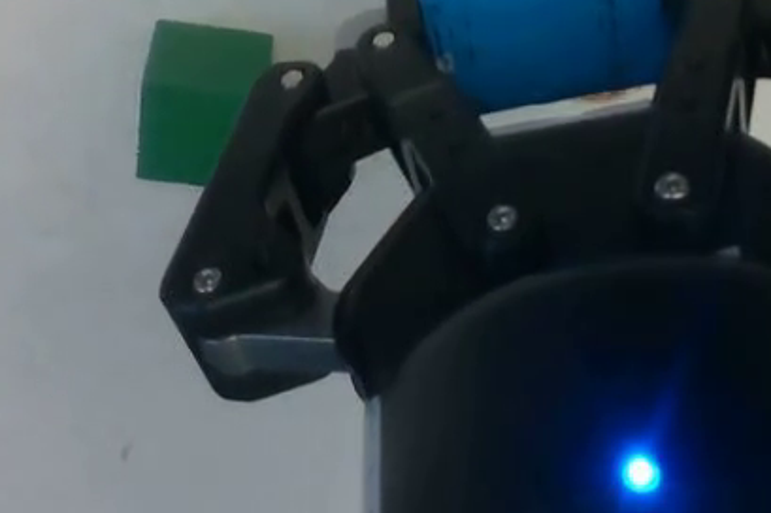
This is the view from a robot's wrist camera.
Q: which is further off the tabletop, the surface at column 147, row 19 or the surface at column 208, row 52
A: The surface at column 208, row 52.
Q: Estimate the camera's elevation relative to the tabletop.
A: 434 mm.
